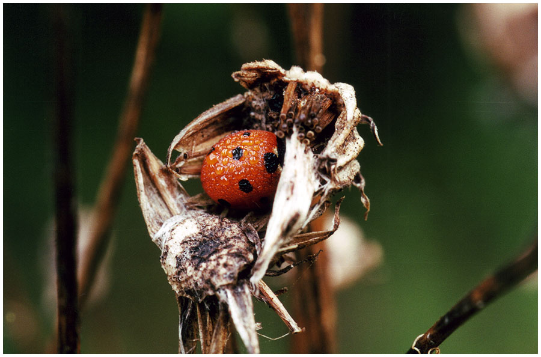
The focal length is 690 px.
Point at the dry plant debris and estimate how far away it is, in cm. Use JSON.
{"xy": [253, 238], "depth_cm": 4.6}
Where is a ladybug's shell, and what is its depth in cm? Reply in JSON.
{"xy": [243, 169], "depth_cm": 4.6}
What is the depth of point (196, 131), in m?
0.05
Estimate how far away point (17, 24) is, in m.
0.06
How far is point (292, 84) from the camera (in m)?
0.05
